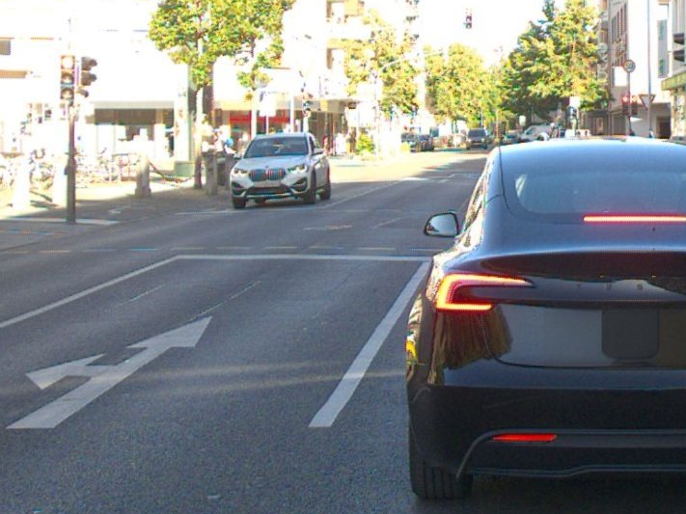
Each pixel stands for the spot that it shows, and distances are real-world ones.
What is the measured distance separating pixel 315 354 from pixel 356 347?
13.7 inches

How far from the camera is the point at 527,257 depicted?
5.74 meters

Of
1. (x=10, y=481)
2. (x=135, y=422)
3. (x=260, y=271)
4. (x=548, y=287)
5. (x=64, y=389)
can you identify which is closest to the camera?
(x=548, y=287)

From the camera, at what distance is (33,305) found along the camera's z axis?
1496cm

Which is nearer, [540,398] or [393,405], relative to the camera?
[540,398]

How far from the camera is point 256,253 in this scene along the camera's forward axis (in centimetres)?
2013

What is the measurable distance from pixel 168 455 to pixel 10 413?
1713 millimetres

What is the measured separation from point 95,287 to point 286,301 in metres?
2.94

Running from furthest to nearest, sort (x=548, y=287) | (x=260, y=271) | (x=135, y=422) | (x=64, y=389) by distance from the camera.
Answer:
(x=260, y=271)
(x=64, y=389)
(x=135, y=422)
(x=548, y=287)

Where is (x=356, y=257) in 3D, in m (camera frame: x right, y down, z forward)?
(0.17, -0.01, 18.94)

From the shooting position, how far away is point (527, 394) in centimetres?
575

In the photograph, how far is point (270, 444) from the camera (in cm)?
777

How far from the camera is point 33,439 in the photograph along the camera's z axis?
819 centimetres

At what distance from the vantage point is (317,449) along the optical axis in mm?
7633

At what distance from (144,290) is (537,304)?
1041cm

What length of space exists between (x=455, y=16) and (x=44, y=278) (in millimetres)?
47793

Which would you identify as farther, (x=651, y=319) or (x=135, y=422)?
(x=135, y=422)

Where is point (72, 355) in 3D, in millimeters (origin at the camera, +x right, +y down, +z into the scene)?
(-1826, 633, 11188)

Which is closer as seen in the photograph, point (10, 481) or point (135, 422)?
point (10, 481)

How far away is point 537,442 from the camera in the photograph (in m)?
5.67

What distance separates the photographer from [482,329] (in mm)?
5729

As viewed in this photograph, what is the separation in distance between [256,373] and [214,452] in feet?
7.91

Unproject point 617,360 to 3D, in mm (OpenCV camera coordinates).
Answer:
(997, 364, 5668)
